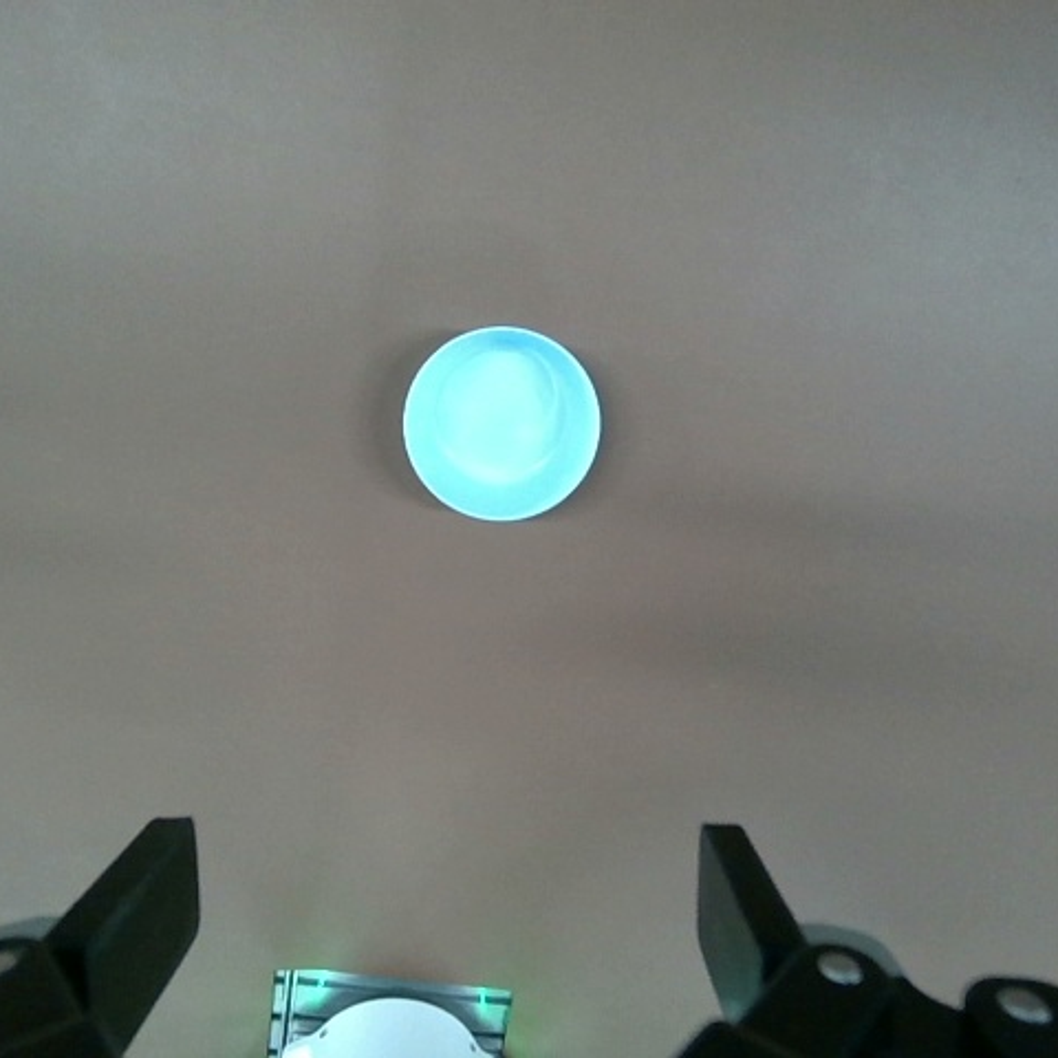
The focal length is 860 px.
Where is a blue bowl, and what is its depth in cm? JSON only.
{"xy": [499, 408], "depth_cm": 55.6}
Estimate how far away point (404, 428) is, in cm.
56.0
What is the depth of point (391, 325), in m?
0.540
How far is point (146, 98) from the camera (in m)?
0.497
